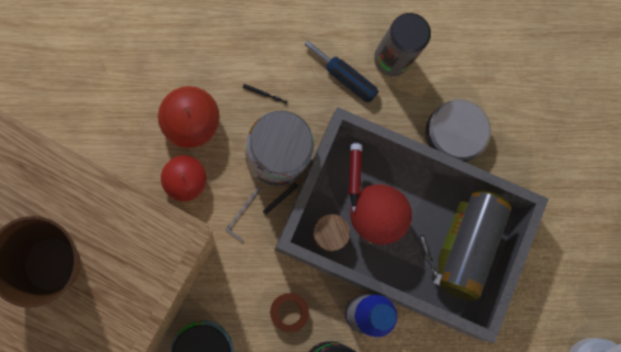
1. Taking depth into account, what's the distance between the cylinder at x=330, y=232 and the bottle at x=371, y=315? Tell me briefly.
Going straight from the cylinder at x=330, y=232 to the bottle at x=371, y=315 covers 0.16 m.
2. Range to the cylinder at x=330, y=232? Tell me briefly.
Measured from the camera, the cylinder at x=330, y=232 is 1.19 m away.
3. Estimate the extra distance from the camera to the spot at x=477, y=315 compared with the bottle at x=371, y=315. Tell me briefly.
The spot at x=477, y=315 sits deeper in the scene than the bottle at x=371, y=315, by 0.16 m.
